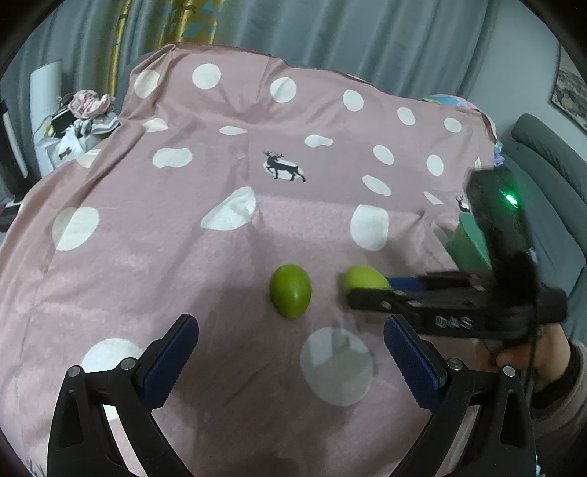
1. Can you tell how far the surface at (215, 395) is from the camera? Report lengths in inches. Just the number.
4.5
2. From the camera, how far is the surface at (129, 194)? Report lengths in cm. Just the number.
22.8
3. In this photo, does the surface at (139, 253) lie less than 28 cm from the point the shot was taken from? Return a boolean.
true
